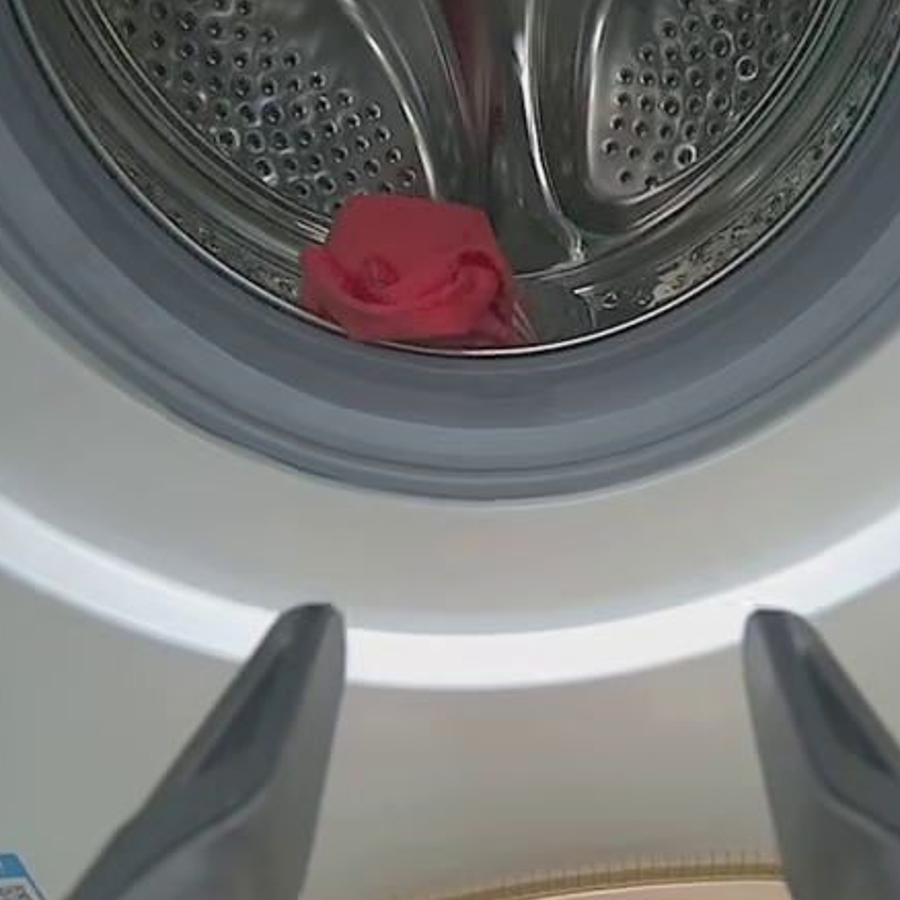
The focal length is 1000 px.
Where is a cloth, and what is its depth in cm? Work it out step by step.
Location: (409, 282)
Edge pixels: (302, 264), (509, 276)
Size in the image = √((509 - 302)² + (276 - 264)²) = 207 px
True size ≈ 7.9 cm
Distance from the camera = focal length · true size / size in the image = 1000 · 7.9 / 207 = 38.2 cm
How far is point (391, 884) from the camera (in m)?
0.444
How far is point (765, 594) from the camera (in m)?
0.371
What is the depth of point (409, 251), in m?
0.390
